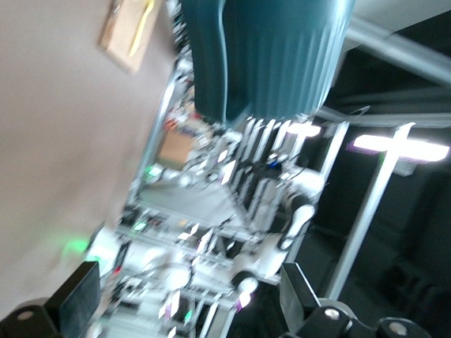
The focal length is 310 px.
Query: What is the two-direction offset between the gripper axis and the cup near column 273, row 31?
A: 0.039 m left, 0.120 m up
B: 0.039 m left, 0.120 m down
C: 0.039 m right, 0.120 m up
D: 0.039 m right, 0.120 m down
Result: C
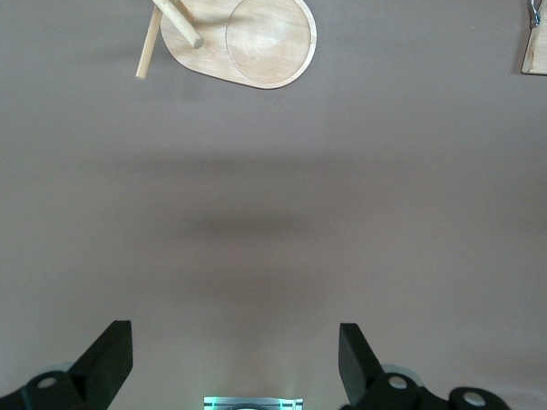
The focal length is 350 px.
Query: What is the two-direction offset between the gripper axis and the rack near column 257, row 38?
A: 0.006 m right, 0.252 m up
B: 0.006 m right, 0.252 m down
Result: A
